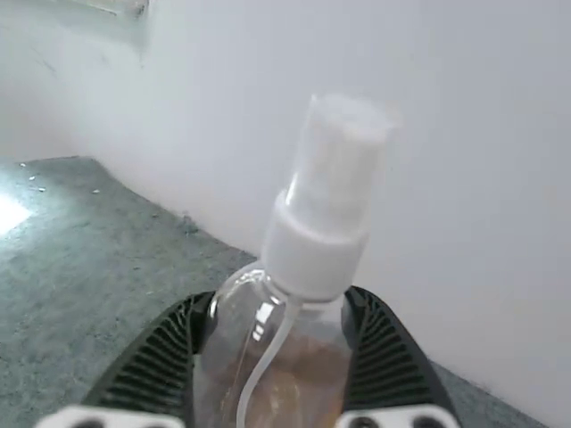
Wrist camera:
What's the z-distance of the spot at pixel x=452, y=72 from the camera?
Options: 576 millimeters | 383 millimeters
383 millimeters
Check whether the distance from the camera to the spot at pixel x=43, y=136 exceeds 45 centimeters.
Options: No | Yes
Yes
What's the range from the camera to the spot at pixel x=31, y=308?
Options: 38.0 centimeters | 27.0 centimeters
38.0 centimeters
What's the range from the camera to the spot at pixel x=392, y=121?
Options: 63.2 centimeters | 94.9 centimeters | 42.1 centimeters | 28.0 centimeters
42.1 centimeters
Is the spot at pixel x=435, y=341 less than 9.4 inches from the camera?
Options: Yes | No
No
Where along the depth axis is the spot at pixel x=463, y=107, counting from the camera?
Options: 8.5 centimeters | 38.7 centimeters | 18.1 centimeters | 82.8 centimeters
38.7 centimeters
